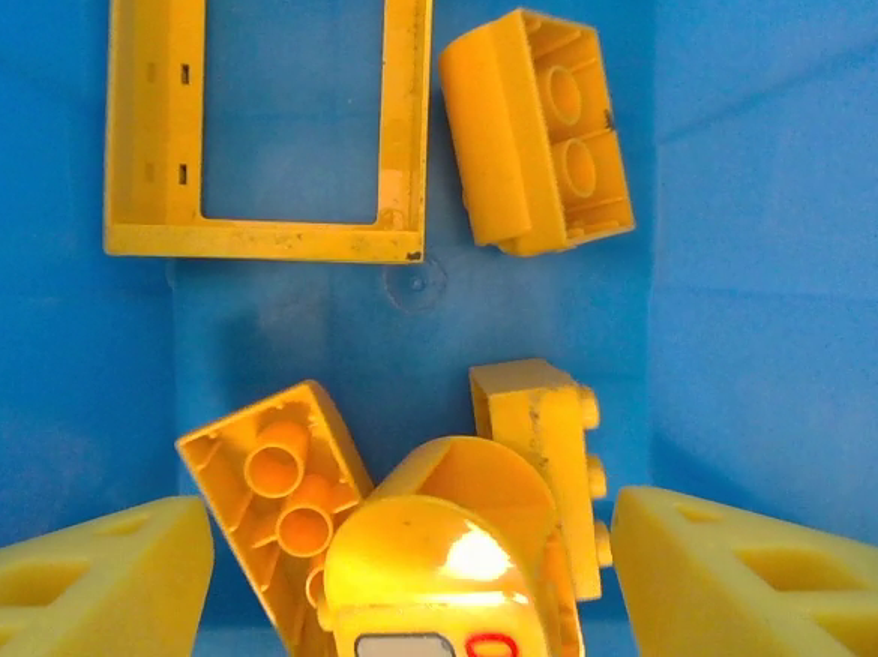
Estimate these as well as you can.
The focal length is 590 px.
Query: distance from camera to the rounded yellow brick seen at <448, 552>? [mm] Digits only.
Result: 96
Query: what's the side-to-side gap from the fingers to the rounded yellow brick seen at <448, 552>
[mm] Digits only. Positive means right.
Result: 6
